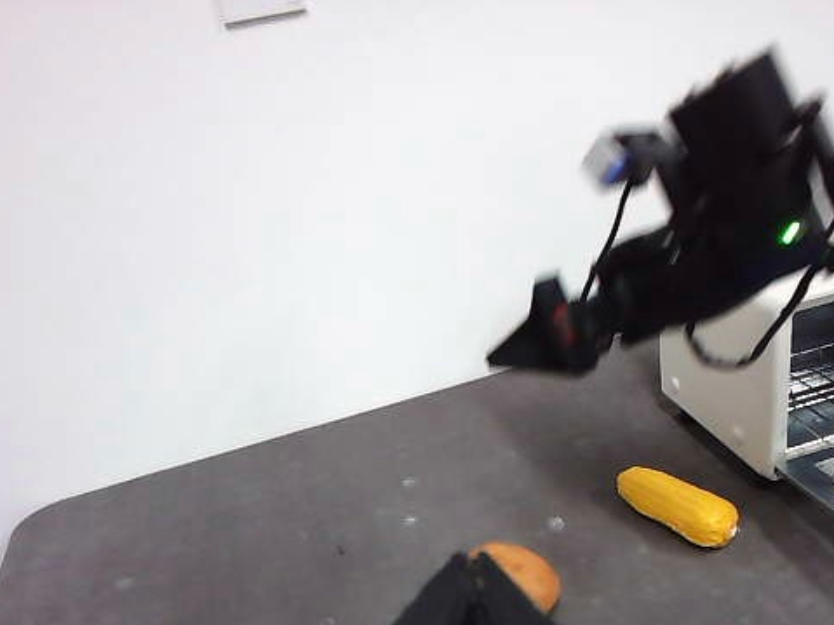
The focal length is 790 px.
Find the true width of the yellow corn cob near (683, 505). ~1.7 inches.
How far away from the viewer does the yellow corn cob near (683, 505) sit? ~27.3 inches.
